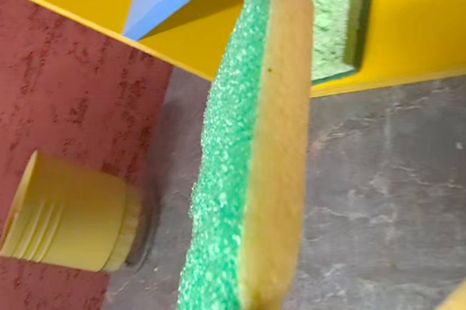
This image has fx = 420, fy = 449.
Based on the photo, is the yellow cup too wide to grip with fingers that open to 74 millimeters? yes
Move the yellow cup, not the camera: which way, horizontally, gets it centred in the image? right
